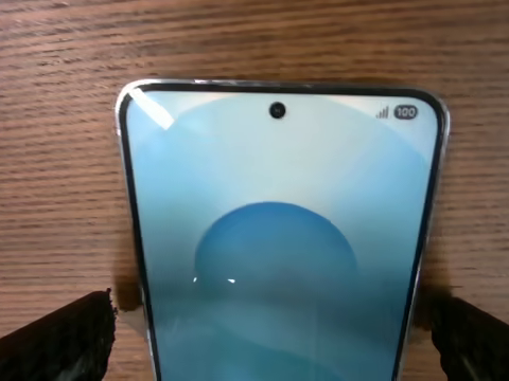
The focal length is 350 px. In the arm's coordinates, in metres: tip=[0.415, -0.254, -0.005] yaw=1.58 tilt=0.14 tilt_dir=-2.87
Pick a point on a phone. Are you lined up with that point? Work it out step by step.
Phone: pixel (279, 243)
Spot straight below the gripper: (277, 311)
Error right in the image ~ 0.000 m
Error up in the image ~ 0.021 m
Image right, in the arm's axes = (cos(yaw), sin(yaw)) = (cos(1.58), sin(1.58)) = (-0.009, 1.000)
Image up, in the arm's axes = (-sin(yaw), cos(yaw)) = (-1.000, -0.009)
Move = error right * image right + error up * image up = 0.000 * (-0.009, 1.000) + 0.021 * (-1.000, -0.009) = (-0.021, 0.000) m
Goal = tip + move = (0.415, -0.254) + (-0.021, 0.000) = (0.394, -0.254) m
Length of the move = sqrt((-0.021)**2 + 0.000**2) = 0.021 m
Lined up (within 0.02 m)? 0.021 >= 0.02, so no
